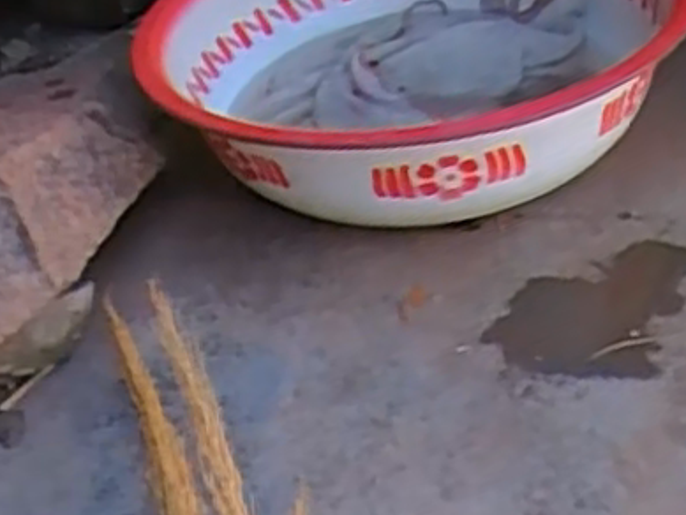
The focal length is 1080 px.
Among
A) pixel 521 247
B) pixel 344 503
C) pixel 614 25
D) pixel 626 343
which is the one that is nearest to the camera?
pixel 344 503

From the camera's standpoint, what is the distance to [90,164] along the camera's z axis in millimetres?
719

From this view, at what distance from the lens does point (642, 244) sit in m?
0.700

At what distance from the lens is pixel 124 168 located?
2.476 feet

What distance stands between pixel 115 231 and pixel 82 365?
8.8 centimetres

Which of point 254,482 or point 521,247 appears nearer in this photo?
point 254,482

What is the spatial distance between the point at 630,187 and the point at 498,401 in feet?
0.703

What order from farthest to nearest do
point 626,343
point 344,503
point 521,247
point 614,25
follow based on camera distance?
point 614,25
point 521,247
point 626,343
point 344,503

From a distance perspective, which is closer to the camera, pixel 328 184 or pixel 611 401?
pixel 611 401

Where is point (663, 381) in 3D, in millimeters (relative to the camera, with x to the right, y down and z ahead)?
(180, 70, 598)

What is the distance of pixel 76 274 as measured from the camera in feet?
2.179

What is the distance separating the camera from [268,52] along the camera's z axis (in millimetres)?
915

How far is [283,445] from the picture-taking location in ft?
1.996

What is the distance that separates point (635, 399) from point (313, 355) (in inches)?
7.51

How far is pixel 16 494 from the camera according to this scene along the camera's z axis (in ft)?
1.985

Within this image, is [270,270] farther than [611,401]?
Yes

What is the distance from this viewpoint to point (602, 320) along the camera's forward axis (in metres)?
0.642

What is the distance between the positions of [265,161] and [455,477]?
0.233m

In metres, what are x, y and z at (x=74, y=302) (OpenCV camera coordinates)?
(-0.166, 0.028, 0.685)

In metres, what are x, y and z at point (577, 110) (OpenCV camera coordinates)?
(0.139, -0.087, 0.632)

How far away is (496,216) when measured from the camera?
732mm

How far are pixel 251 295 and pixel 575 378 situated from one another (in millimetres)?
223

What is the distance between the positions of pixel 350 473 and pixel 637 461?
150mm
